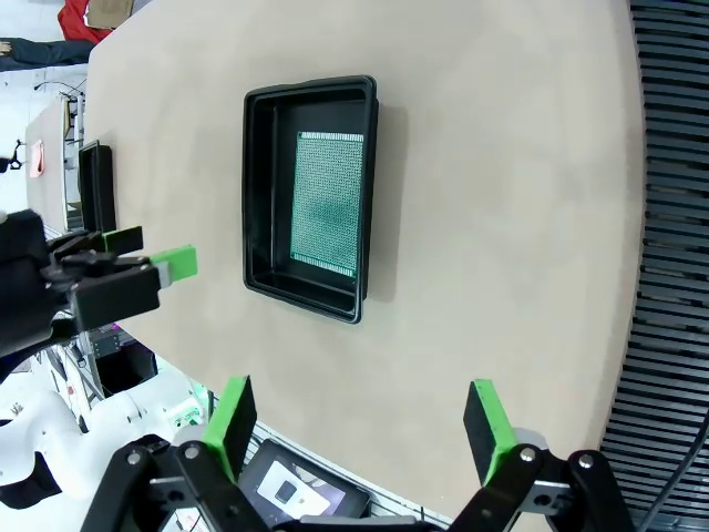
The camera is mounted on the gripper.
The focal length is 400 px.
Point <592, 268> has a depth from the camera of 229 mm.
Of the two, point <155, 303> and point <671, 147>, the one nearest the camera is point <671, 147>.
Along the camera's viewing axis, point <42, 253> is 197 mm out.
In camera coordinates, point <422, 461> has a depth of 342 mm.
